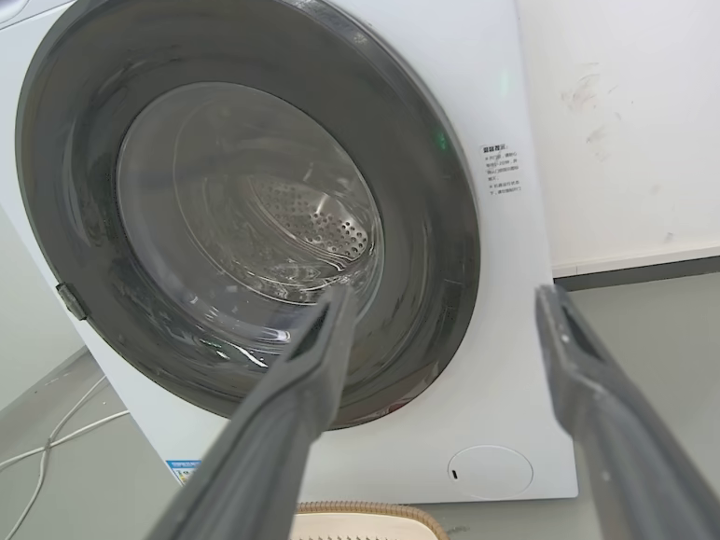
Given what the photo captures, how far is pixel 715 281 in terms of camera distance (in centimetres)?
92.3

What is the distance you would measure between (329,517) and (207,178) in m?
0.42

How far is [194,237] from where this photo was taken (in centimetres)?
58.6

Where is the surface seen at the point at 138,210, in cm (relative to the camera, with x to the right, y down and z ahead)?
(-24.9, -6.8, 57.2)

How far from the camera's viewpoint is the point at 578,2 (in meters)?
0.81

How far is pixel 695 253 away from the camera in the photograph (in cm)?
93.5

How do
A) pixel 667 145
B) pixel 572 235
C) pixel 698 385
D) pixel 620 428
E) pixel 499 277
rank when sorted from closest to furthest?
pixel 620 428 < pixel 499 277 < pixel 698 385 < pixel 667 145 < pixel 572 235

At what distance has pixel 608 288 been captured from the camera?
3.391 ft

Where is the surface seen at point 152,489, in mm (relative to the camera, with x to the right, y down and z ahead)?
(-392, 419, 945)

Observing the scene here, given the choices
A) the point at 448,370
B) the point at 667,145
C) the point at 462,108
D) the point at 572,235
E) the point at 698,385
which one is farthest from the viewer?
the point at 572,235

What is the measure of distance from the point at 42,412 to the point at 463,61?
1445mm

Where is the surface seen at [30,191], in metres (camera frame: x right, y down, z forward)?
(-0.338, -0.081, 0.532)

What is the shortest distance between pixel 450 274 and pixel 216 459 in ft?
1.19

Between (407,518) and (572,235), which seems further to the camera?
(572,235)

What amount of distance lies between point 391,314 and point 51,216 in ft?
1.23

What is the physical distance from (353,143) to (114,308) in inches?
14.28

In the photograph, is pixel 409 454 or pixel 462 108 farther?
pixel 409 454

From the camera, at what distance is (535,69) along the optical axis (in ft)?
2.88

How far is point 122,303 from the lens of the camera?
58.5cm

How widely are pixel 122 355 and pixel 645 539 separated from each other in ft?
2.12

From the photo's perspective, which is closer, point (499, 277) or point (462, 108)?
point (462, 108)

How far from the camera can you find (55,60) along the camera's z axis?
44.8 cm

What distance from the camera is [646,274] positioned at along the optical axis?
99.6 cm
